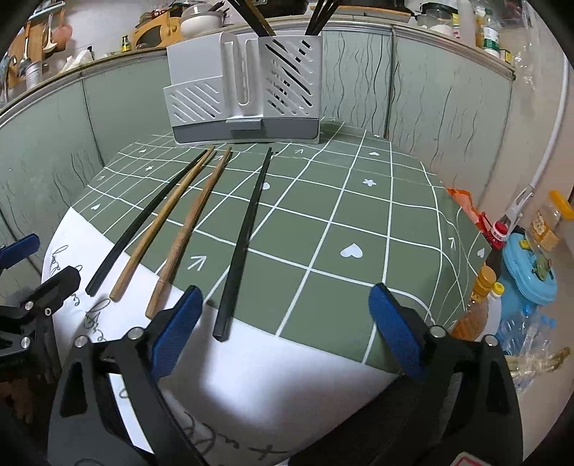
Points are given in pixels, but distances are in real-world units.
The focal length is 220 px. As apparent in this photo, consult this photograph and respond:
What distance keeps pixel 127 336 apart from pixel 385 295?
0.385 ft

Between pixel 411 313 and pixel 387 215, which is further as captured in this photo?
pixel 387 215

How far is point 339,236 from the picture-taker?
0.523 ft

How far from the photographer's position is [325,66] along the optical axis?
55.3cm

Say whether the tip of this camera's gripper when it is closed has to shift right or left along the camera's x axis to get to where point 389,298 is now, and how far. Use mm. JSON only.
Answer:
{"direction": "right", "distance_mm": 50}

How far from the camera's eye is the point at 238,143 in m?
0.31

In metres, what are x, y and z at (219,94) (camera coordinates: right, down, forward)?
(-0.093, -0.193, 0.263)

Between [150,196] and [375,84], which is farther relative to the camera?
[375,84]

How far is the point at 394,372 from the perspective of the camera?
0.09 metres

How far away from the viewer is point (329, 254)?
14.7 centimetres

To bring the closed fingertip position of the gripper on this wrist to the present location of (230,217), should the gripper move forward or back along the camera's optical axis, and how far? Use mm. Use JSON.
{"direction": "forward", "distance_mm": 50}

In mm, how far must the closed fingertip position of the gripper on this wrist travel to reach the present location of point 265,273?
18

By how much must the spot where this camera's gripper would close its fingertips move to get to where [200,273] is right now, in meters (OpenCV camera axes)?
(-0.058, -0.007, 0.009)

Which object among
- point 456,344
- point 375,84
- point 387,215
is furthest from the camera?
point 375,84

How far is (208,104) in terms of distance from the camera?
0.901 ft

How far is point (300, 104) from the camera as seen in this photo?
268mm

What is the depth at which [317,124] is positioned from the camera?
0.28 m

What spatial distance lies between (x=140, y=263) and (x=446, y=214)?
275 millimetres

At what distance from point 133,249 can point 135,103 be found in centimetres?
85.1

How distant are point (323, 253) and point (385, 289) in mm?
55

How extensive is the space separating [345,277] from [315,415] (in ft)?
0.28

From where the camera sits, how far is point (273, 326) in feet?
0.36

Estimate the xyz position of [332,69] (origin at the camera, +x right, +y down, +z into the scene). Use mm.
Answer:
(152, -507, 553)

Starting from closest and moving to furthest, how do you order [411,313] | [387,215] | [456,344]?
1. [456,344]
2. [411,313]
3. [387,215]

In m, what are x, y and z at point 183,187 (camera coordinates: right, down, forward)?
(-0.106, -0.044, 0.212)

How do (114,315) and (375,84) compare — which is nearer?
(114,315)

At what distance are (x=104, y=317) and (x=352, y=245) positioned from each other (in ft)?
0.60
